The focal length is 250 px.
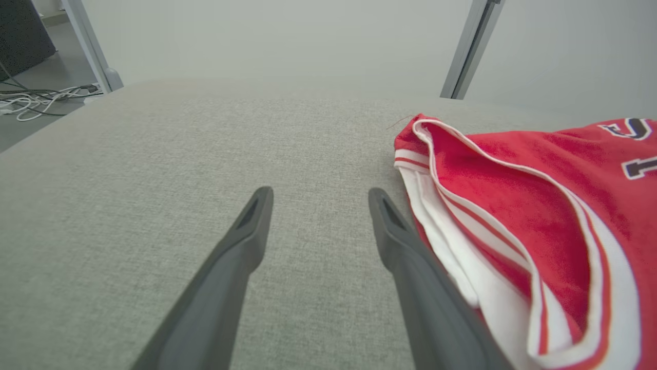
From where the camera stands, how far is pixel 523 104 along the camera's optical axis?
64.3cm

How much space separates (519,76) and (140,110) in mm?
783

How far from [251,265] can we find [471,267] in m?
0.13

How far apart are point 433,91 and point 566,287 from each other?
616mm

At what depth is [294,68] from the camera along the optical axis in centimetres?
67.2

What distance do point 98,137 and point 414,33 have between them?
62.2 centimetres

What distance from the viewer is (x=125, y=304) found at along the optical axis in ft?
0.43

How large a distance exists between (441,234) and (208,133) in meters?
0.23

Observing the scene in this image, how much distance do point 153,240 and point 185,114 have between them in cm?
18.0

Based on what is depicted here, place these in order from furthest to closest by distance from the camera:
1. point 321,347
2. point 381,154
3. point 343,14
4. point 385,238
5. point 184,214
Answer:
point 343,14
point 381,154
point 184,214
point 321,347
point 385,238

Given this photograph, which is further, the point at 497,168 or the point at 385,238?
the point at 497,168

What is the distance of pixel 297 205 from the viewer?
18.6cm

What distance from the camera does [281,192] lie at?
0.20 m

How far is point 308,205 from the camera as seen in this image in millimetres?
187

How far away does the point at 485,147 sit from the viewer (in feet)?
0.66

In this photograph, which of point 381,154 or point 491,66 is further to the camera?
point 491,66

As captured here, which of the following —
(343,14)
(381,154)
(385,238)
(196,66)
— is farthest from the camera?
(196,66)

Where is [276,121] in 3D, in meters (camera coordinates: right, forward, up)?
(-0.060, 0.281, 0.060)

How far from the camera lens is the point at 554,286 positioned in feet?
0.42

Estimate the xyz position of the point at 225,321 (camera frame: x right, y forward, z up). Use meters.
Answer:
(-0.027, 0.063, -0.037)

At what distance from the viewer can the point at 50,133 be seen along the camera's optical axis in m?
0.26

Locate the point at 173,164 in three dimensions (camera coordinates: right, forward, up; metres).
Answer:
(-0.136, 0.217, 0.009)

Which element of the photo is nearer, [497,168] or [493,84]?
[497,168]
